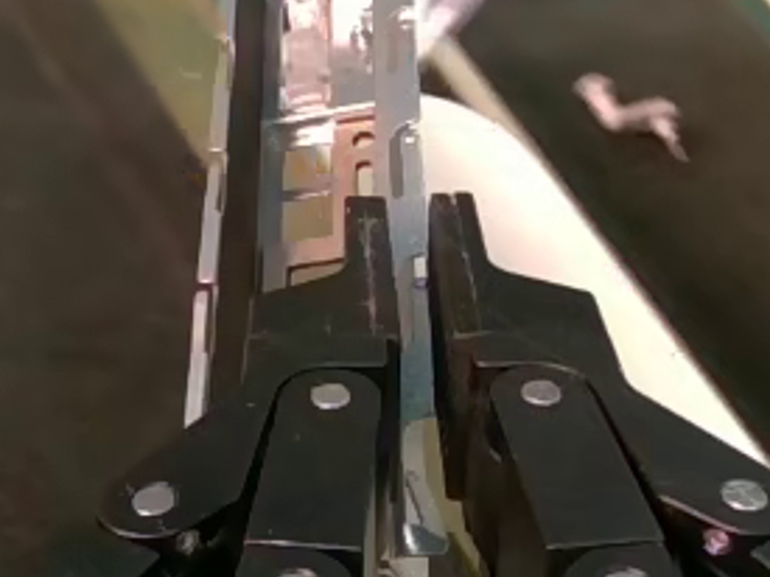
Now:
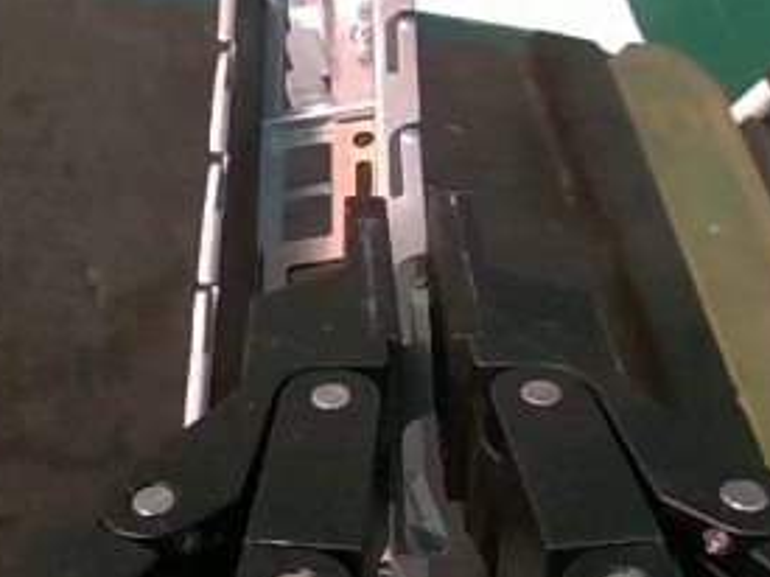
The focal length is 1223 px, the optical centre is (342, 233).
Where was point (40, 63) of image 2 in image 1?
out of view
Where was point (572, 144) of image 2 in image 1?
[48, 33]
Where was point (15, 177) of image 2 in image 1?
out of view
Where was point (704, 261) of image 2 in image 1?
[186, 103]
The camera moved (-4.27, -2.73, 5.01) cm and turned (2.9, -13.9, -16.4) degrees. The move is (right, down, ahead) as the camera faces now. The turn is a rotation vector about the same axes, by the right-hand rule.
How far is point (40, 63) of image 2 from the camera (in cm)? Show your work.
Same point in image 1: out of view, so can't triangulate
Depth by eye ≈ 27.4 cm
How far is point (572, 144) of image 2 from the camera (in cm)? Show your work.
Same point in image 1: (48, 33)
Lens distortion: small
Without the rotation = (48, 33) rotated by (-2.9, 13.9, 16.4) degrees = (405, 68)
Disparity in x = 405 - 572 = -167 px
Pixels from centre = 405 - 342 = 63 px
Depth = (focal length · move right - pixels from centre · move ahead) / disparity = (1223 · (-4.27) - 63 · 5.01) / (-167) = (-5222.21 - 315.63) / (-167) = -5537.84 / (-167) = 33.2 cm
